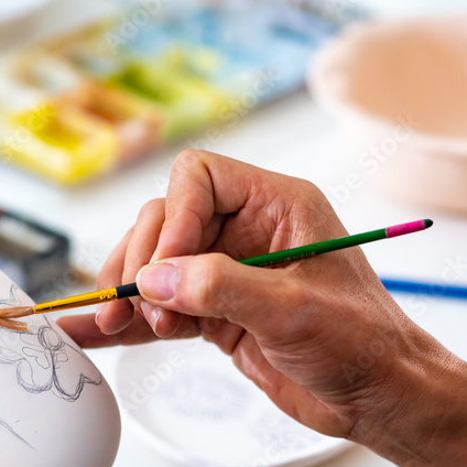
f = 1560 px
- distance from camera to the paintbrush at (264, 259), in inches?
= 22.6
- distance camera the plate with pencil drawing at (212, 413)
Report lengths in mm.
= 655
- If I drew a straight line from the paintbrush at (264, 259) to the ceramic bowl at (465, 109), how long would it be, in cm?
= 30.7
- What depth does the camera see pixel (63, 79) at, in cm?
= 82.6
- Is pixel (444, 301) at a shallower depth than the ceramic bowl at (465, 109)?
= yes
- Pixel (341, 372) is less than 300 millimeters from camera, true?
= no
